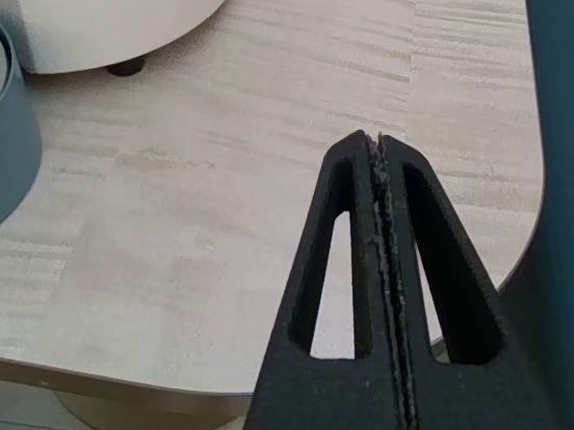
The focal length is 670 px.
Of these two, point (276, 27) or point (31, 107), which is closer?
point (31, 107)

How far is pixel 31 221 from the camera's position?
0.280 metres

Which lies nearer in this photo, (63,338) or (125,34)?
(63,338)

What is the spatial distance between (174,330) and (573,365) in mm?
362

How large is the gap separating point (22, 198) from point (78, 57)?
7.3cm

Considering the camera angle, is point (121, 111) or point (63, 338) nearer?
point (63, 338)

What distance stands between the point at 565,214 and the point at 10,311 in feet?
1.581

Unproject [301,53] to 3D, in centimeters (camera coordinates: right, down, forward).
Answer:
(0.7, -8.5, 35.1)

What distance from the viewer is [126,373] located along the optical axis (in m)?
0.241

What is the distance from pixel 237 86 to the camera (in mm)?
334

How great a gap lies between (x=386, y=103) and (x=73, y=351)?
18.5cm

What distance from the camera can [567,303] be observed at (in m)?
0.531

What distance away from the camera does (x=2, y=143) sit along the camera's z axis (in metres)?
0.260

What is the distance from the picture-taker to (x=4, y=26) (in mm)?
294

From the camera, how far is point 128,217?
282 millimetres

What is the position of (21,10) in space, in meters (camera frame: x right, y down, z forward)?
(-0.113, -0.087, 0.286)

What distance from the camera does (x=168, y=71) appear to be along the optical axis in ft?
1.113

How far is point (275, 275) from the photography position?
26.8 centimetres

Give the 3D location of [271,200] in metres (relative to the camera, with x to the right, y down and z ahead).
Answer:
(-0.006, -0.006, 0.290)

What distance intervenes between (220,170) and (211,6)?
0.322 ft

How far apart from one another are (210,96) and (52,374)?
0.151 meters
